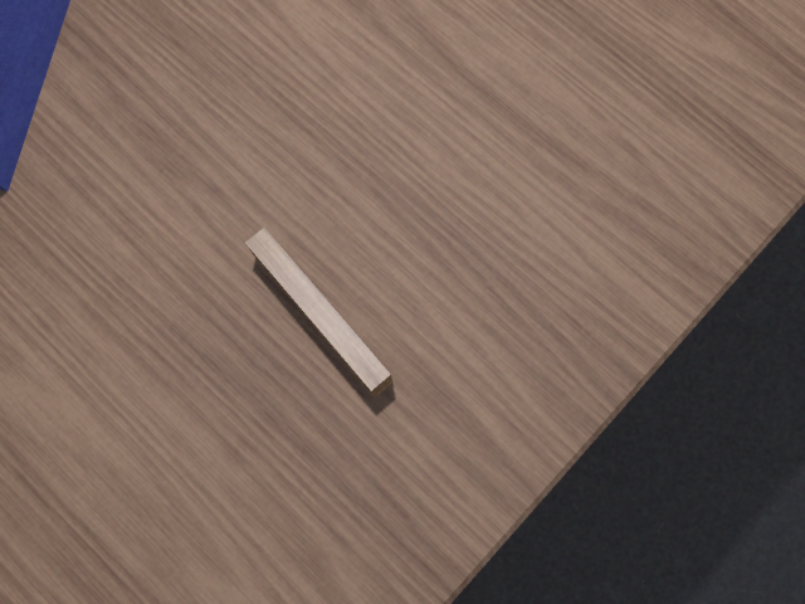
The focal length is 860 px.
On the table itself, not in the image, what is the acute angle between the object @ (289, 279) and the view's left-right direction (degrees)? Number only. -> 50
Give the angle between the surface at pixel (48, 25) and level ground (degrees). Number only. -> 90
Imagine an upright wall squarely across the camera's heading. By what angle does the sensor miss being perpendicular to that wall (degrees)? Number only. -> 14
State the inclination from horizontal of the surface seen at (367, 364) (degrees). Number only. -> 0
